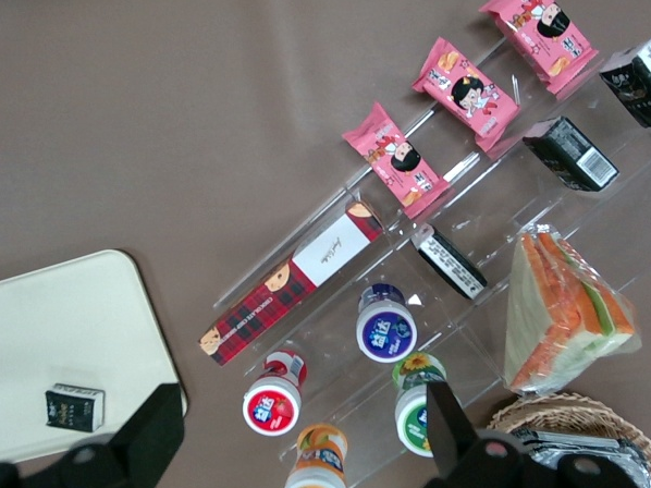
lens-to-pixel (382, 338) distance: 382 millimeters
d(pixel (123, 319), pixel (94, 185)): 187 millimeters
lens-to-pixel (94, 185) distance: 559 millimeters
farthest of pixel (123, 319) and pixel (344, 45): Pixel (123, 319)
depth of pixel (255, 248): 553 millimeters
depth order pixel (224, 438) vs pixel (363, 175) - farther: Pixel (224, 438)
